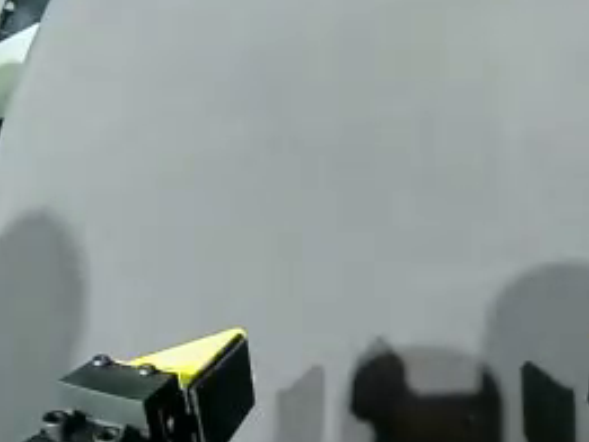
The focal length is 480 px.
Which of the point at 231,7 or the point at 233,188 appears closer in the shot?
the point at 233,188

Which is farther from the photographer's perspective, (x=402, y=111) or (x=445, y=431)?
(x=402, y=111)

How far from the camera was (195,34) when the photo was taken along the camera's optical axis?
306 mm

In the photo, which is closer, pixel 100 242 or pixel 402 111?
pixel 402 111

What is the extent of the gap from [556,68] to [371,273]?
14.3 centimetres

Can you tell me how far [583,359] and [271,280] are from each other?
146 mm

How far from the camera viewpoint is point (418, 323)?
0.200 meters

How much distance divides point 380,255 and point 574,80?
13.5 centimetres

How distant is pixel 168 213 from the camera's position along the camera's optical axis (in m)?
0.265

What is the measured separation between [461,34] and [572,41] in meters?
0.062

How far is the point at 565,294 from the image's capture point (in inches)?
7.08

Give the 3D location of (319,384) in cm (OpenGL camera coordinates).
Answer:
(0.8, -7.4, -20.8)

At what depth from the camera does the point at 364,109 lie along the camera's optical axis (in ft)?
0.794

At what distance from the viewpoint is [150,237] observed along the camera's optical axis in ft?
0.868

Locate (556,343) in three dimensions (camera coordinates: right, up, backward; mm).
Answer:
(107, -55, -176)

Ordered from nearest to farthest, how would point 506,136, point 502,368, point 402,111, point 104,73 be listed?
1. point 502,368
2. point 506,136
3. point 402,111
4. point 104,73

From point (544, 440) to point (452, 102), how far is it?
6.63 inches

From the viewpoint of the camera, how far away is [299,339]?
0.217m

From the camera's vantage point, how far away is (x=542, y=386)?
0.173 metres

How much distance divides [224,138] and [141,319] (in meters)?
0.110

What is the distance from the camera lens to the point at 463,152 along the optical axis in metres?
0.216

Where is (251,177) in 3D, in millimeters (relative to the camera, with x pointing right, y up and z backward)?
(-23, 23, -253)

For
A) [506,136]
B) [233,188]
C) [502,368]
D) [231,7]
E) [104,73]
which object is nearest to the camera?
[502,368]
